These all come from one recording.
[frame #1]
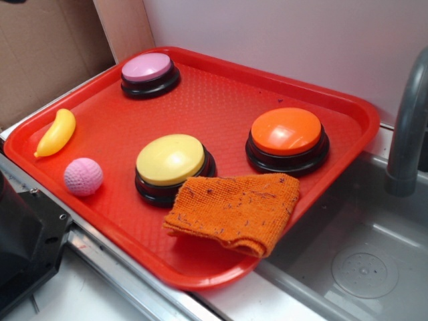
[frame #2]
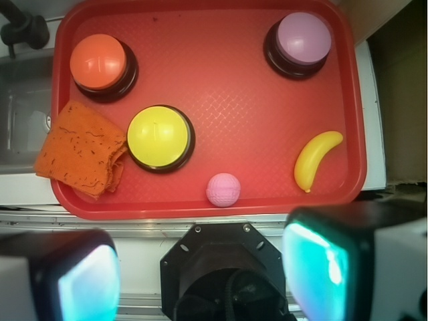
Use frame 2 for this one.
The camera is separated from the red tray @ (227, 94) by 29.1cm.
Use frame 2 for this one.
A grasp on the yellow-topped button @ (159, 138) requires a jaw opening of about 7.9cm.
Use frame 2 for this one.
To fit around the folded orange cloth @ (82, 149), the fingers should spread 9.5cm.
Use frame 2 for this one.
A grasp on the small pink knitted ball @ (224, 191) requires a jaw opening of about 4.0cm.
